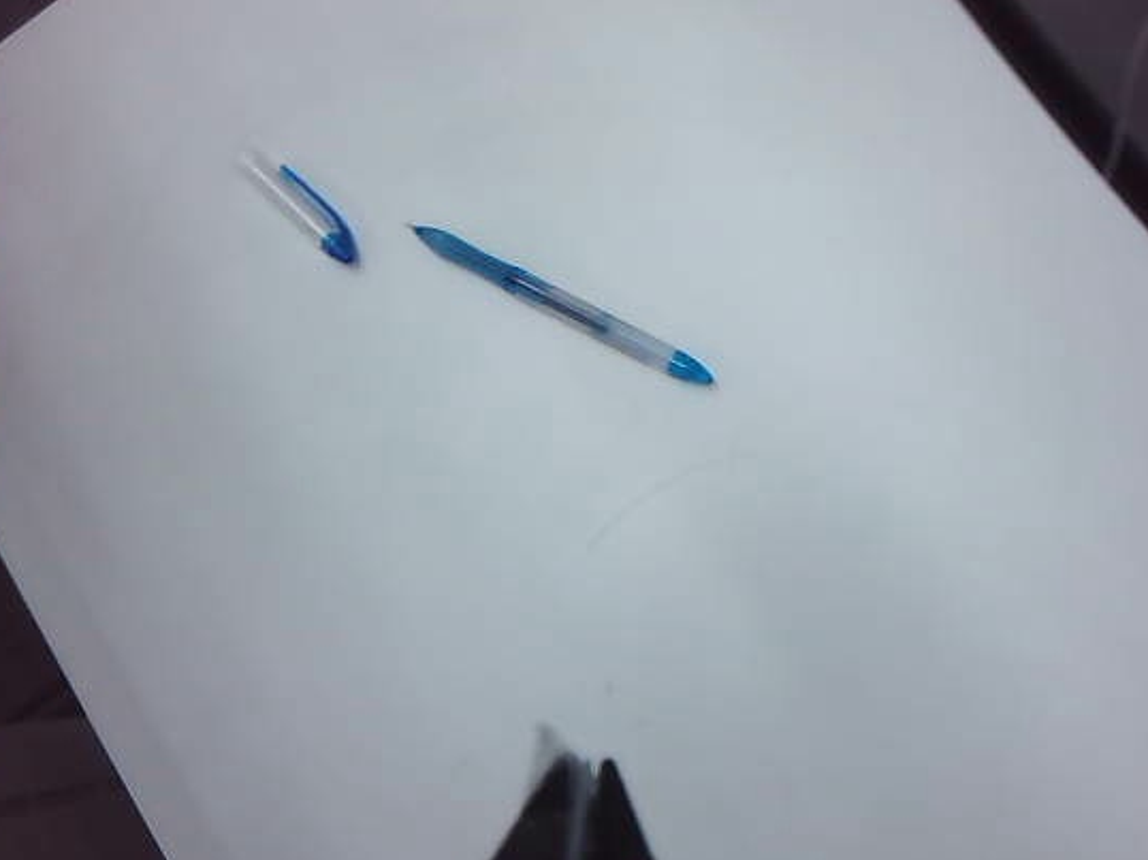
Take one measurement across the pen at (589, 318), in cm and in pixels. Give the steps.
Real size ≈ 13.9 cm
Endpoints: (411, 226), (712, 382)
Size in the image = √((712 - 411)² + (382 - 226)²) = 339 px
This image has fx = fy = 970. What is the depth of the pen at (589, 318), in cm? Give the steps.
Distance from the camera = focal length · real size / size in the image = 970 · 13.9 / 339 = 39.8 cm
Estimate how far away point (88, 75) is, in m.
0.423
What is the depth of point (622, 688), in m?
0.362
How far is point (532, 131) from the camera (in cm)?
39.9
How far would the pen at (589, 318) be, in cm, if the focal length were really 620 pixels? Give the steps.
Distance from the camera = focal length · real size / size in the image = 620 · 13.9 / 339 = 25.4 cm
